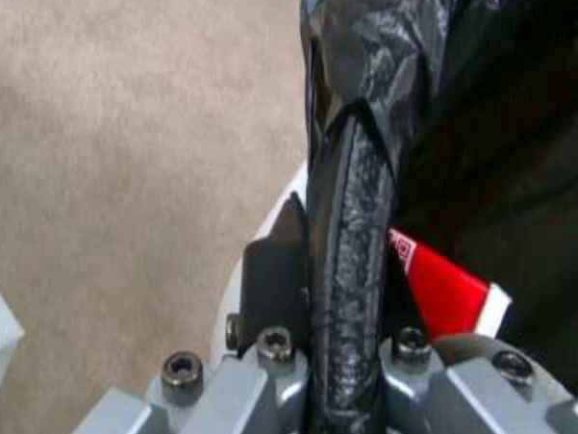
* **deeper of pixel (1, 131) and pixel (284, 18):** Pixel (284, 18)
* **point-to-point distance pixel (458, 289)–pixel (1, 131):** 759 mm
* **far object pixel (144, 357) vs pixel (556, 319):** Pixel (144, 357)
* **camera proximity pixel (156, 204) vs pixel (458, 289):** Pixel (458, 289)
